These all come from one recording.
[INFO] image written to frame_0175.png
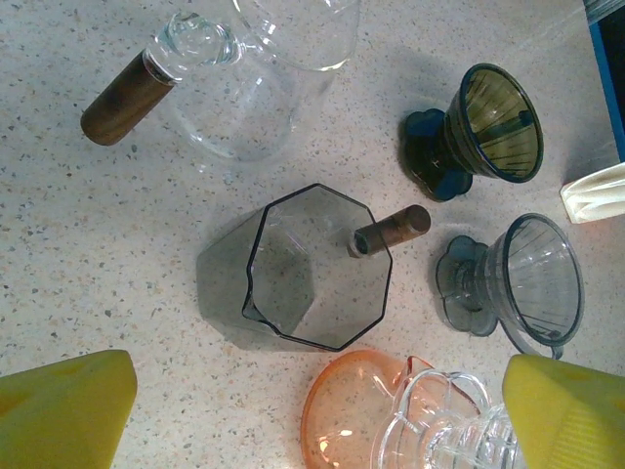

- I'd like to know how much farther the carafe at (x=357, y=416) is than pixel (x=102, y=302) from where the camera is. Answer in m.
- 0.065 m
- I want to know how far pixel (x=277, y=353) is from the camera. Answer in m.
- 0.267 m
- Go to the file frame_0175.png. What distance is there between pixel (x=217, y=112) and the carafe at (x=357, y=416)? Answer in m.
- 0.250 m
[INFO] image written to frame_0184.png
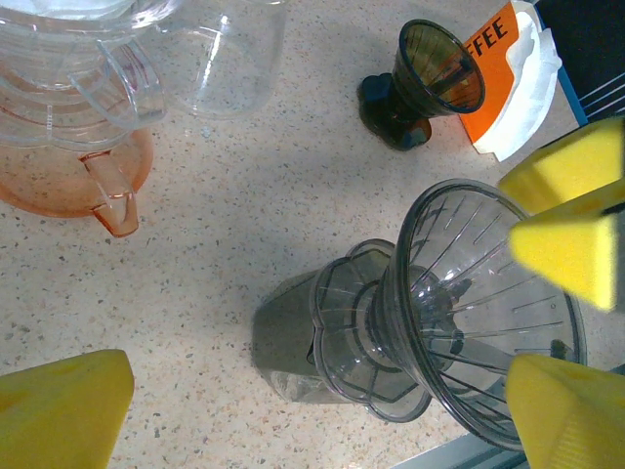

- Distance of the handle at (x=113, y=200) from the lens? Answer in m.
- 0.190 m
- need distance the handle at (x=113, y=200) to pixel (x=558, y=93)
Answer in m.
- 0.737 m
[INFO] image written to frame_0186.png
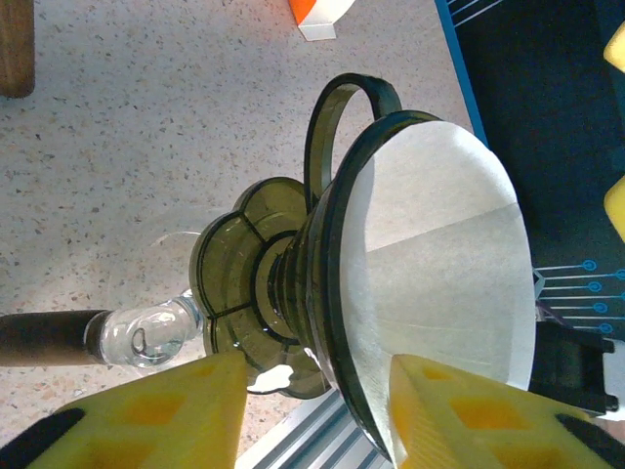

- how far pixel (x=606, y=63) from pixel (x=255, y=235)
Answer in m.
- 0.586 m
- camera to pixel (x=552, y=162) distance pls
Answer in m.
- 0.580 m
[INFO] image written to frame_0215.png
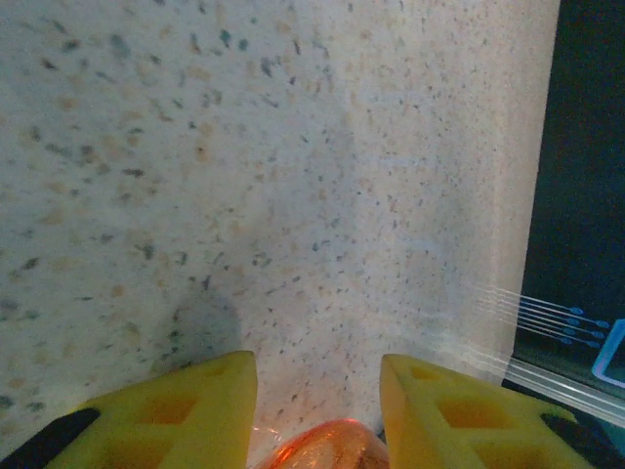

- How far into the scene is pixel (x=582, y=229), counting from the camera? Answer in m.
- 0.505 m
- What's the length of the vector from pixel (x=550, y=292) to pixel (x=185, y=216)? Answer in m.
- 0.707 m
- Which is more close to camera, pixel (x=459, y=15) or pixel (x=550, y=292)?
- pixel (x=459, y=15)
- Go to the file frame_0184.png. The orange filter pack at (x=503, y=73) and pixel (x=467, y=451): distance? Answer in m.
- 0.390 m
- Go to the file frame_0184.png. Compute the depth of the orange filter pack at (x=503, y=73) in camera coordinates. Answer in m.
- 0.424 m
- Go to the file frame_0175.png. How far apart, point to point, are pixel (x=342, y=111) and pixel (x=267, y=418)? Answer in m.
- 0.255 m
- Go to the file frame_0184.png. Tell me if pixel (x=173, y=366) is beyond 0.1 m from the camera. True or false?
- true
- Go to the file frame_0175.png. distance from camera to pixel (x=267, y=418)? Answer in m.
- 0.254 m
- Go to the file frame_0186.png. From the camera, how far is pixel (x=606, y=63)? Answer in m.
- 0.501 m
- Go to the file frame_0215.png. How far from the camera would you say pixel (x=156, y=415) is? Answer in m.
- 0.071 m
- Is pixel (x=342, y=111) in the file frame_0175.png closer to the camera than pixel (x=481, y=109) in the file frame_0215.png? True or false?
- false
